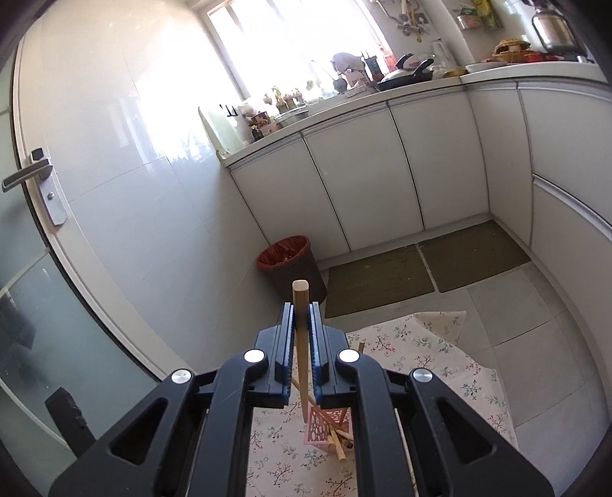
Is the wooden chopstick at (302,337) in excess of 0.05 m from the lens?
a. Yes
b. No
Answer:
a.
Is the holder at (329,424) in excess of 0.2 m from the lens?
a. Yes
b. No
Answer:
a.
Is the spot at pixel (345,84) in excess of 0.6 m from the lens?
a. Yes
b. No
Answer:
a.
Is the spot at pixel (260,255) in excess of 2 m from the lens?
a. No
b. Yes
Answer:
a.
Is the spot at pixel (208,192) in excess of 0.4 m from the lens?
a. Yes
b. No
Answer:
a.
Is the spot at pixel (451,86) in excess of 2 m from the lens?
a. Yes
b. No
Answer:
b.
